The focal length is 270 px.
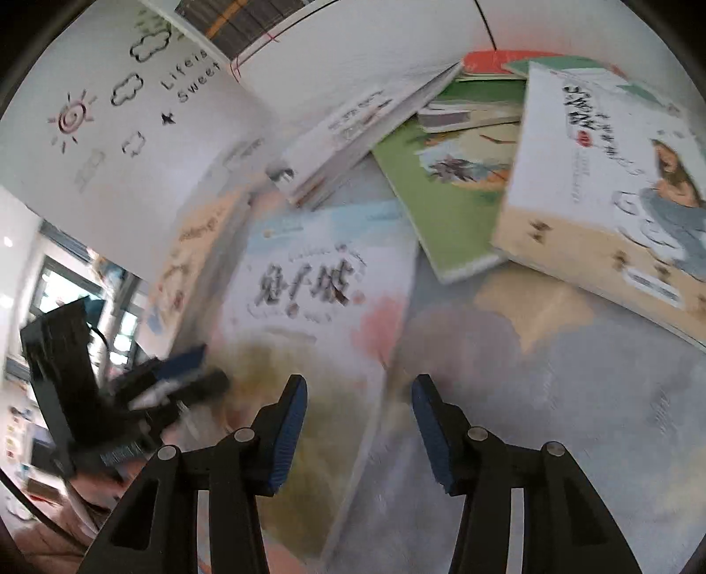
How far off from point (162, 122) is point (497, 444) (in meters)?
1.799

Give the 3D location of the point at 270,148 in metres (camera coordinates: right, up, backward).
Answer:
(-0.124, 0.237, -0.347)

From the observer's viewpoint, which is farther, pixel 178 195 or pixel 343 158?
pixel 178 195

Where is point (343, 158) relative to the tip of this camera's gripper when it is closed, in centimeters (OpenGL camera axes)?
(-0.8, 15.4, -6.6)

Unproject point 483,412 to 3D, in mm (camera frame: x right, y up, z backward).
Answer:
(52, -42, -95)

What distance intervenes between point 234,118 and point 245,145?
4.257 feet

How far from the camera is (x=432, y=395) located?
0.304ft

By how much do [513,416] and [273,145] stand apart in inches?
17.11

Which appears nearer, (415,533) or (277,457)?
(277,457)

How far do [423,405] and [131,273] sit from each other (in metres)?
1.765

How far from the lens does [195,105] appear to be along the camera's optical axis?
1.084 metres

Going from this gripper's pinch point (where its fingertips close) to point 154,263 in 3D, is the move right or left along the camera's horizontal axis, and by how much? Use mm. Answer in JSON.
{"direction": "left", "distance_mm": 1137}

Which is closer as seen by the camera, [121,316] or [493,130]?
[493,130]

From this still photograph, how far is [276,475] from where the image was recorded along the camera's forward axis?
6.2cm

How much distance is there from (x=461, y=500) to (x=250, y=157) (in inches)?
18.75

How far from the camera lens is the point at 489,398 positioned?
9.6cm

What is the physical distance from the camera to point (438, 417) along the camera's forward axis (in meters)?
0.081

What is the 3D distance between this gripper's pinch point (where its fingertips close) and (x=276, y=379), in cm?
5.7

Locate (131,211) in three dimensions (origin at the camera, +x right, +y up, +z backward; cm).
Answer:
(-119.2, 51.6, -104.7)

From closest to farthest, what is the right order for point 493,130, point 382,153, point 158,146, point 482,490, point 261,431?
1. point 482,490
2. point 261,431
3. point 493,130
4. point 382,153
5. point 158,146

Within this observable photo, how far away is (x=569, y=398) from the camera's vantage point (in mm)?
78

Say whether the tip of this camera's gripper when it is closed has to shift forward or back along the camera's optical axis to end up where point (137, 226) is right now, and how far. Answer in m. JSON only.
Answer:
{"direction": "forward", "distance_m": 0.970}

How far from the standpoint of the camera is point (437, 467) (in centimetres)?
7.0

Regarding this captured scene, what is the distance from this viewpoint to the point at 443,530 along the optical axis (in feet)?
0.268

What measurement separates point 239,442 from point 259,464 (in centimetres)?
1.1

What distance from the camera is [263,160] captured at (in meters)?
0.322

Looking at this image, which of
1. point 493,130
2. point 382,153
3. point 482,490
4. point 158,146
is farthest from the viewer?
point 158,146
